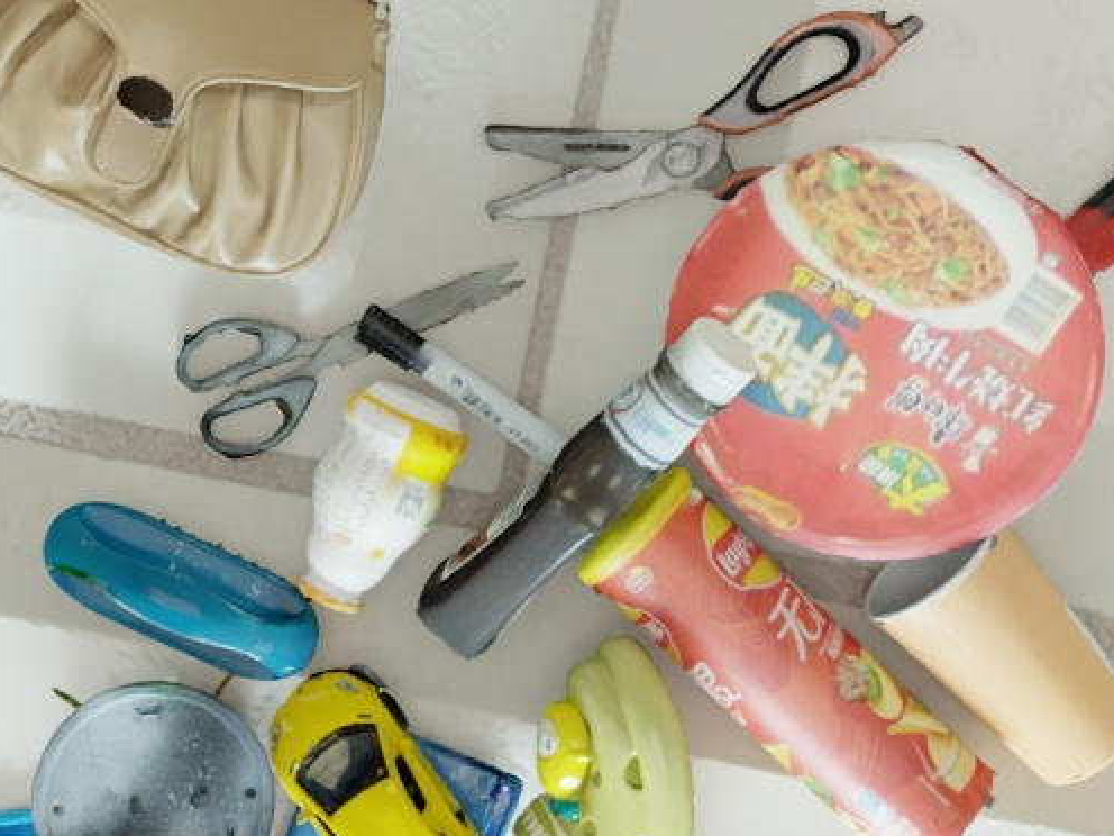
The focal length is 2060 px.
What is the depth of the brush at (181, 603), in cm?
99.8
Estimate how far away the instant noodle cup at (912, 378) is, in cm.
94.3
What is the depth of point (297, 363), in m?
1.000
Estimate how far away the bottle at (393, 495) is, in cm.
98.8
